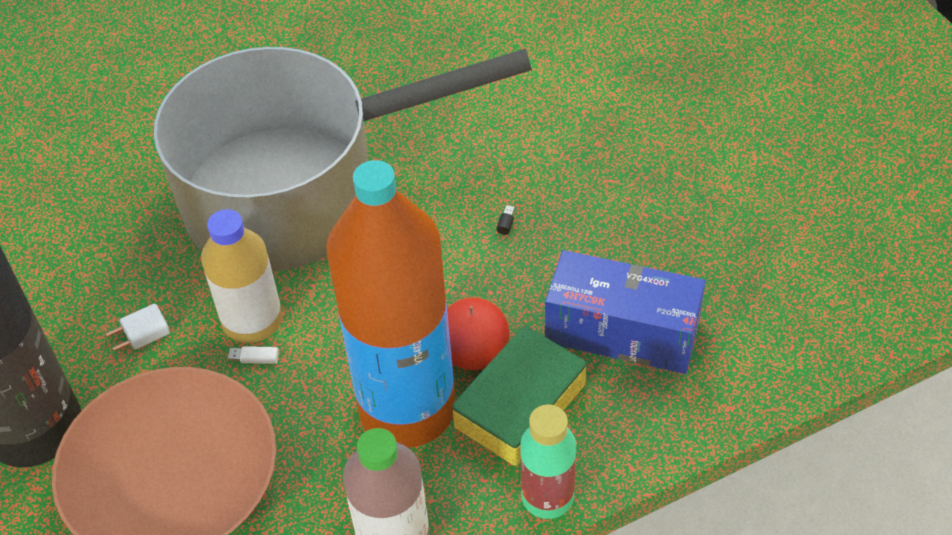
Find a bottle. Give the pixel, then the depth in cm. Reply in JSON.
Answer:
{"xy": [393, 309], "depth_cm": 103.6}

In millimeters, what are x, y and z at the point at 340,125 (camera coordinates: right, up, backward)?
(-141, 147, -1401)

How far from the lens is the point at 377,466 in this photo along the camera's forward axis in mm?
1026

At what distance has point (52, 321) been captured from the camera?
1299mm

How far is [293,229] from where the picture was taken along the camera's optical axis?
1.282 metres

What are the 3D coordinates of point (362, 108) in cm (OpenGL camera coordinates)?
(-10.9, 15.4, -130.2)

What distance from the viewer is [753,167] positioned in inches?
54.61

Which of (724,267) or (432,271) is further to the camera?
(724,267)

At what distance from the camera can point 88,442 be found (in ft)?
3.889

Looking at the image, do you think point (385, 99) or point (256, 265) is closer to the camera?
point (256, 265)

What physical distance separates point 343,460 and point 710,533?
3.682ft

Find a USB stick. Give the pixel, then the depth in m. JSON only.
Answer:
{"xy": [254, 355], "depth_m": 1.254}

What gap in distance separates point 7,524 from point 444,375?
39.9cm

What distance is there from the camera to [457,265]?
1323 millimetres

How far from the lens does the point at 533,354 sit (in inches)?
47.67

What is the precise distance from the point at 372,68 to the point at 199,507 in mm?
556

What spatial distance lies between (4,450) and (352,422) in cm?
30.2

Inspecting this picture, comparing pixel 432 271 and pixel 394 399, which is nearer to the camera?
pixel 432 271

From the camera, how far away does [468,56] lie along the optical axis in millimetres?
1505
